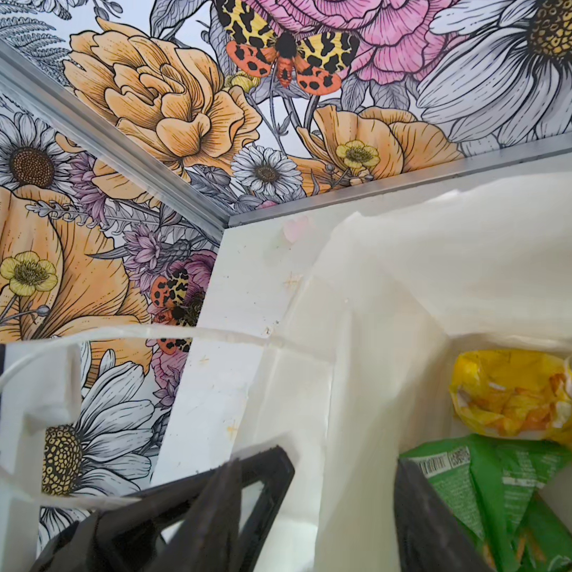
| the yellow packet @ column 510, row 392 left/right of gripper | right |
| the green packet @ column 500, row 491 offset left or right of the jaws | right by 13.6cm |
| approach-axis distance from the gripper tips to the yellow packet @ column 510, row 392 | 14.3cm |
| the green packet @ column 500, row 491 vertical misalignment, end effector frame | down by 15.7cm |
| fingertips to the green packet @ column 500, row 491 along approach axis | 10.2cm |
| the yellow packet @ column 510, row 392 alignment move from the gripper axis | right by 15.1cm and down by 10.8cm |
